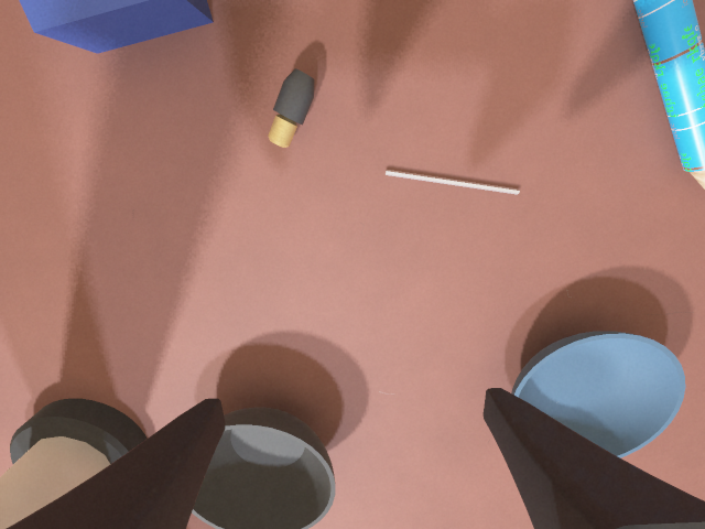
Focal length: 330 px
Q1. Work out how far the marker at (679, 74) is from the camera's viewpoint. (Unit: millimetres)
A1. 150mm

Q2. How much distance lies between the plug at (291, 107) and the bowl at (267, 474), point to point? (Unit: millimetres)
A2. 259mm

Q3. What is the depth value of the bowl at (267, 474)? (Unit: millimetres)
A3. 255mm

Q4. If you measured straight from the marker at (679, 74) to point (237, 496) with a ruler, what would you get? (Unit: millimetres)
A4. 361mm

